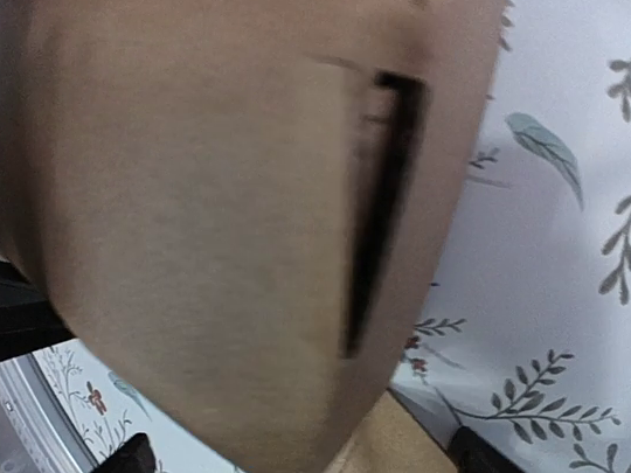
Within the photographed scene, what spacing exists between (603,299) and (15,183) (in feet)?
0.431

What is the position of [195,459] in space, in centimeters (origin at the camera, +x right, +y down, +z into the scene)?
(-5.0, 9.5, 14.6)

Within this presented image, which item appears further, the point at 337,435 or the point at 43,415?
the point at 43,415

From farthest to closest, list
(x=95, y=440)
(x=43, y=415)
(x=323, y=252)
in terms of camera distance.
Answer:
(x=43, y=415) → (x=95, y=440) → (x=323, y=252)

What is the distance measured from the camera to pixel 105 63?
44mm

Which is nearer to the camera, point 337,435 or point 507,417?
point 337,435

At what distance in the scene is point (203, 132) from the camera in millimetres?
41

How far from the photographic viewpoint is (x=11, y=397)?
264 millimetres

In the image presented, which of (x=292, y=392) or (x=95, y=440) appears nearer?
(x=292, y=392)

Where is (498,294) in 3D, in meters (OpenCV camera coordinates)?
(0.042, 0.013, 0.085)

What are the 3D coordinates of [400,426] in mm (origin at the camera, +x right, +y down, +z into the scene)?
(23, 50, 96)

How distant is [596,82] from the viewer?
0.067 m

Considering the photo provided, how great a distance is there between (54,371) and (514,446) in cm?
24.7

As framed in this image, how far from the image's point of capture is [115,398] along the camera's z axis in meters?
0.168

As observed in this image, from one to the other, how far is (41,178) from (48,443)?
0.306 metres

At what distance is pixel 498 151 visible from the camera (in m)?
0.080

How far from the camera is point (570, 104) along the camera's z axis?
71 millimetres

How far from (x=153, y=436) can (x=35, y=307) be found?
0.117 meters

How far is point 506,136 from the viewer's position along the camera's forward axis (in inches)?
3.09

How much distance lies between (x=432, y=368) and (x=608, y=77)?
0.265ft

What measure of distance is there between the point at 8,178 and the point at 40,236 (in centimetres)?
2.2

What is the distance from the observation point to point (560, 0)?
0.219 feet

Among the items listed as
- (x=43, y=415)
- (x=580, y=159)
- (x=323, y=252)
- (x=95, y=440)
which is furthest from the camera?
(x=43, y=415)
